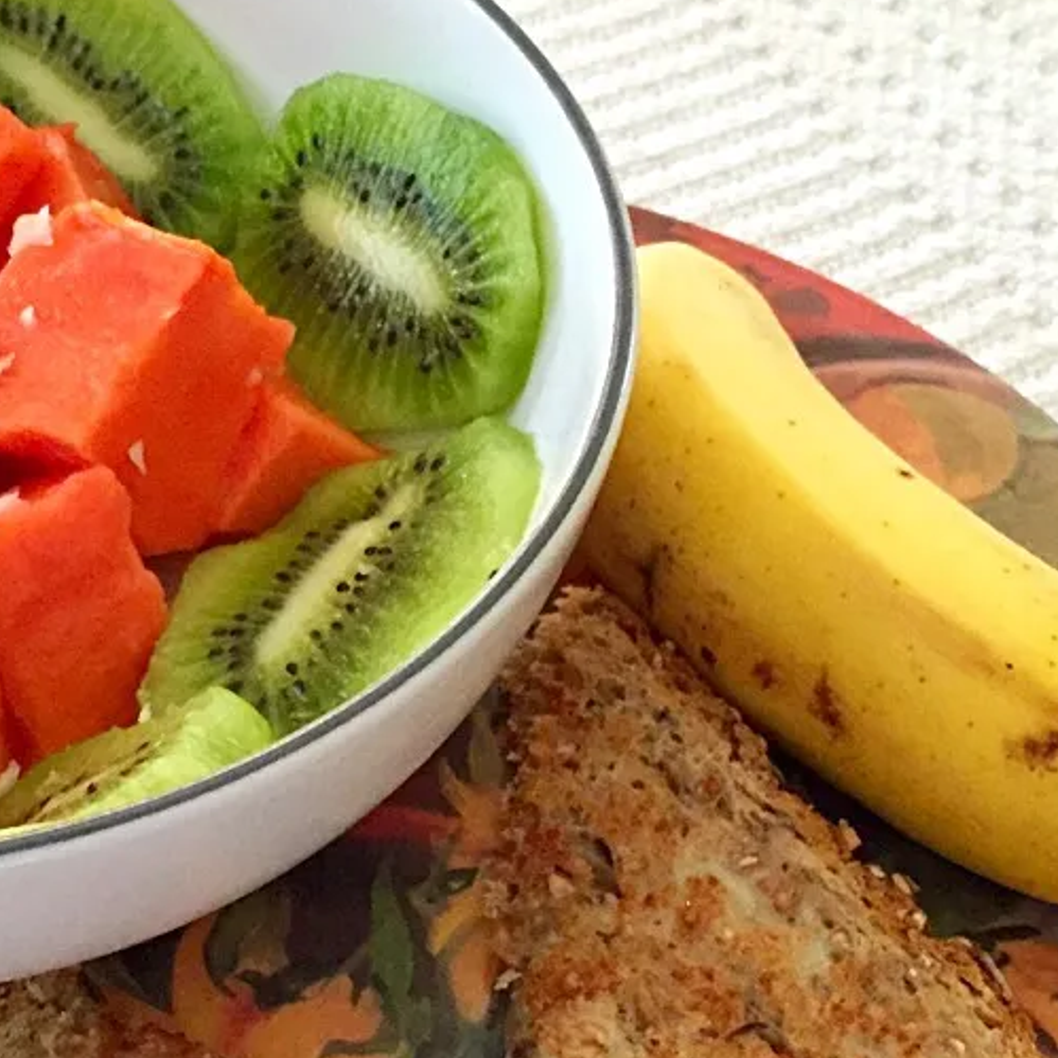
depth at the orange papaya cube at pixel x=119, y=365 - 37.9cm
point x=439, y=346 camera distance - 40.6cm
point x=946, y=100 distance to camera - 51.2cm
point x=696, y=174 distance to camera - 49.8cm
